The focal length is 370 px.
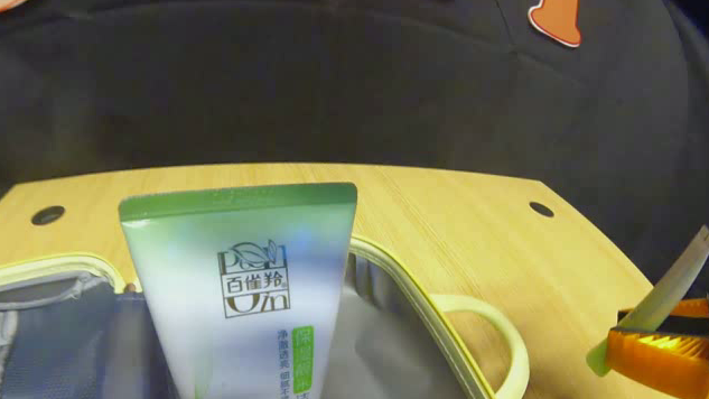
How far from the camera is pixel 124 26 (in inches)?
14.85

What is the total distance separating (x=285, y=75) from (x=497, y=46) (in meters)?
0.381

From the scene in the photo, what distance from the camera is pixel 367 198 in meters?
0.557

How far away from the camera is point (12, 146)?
41.3 cm

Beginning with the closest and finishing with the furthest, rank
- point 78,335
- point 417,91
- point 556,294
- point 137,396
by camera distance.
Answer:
point 137,396
point 78,335
point 556,294
point 417,91

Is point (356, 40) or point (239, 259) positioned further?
point (356, 40)

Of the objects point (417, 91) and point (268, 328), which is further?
point (417, 91)

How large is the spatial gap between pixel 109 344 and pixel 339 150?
51.6 cm

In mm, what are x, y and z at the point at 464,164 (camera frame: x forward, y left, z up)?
(717, -227, 89)

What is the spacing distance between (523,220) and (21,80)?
87.7cm

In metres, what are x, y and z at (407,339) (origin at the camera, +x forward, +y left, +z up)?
(0.276, -0.049, -0.127)

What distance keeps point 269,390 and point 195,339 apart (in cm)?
2.7

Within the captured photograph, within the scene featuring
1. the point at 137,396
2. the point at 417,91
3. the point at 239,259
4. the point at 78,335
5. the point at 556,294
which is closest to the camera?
the point at 239,259

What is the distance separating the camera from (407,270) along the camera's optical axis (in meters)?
0.292

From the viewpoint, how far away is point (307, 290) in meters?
0.074

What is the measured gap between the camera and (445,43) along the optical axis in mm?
537

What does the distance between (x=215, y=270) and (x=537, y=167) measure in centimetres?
85.2

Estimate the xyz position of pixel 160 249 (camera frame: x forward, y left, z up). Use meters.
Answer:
(0.059, 0.036, -0.010)

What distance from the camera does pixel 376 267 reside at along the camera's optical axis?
0.315m

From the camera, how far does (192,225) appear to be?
0.199 ft

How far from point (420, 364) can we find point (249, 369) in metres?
0.220

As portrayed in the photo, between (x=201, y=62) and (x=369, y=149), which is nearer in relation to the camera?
(x=201, y=62)

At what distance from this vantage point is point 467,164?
720mm
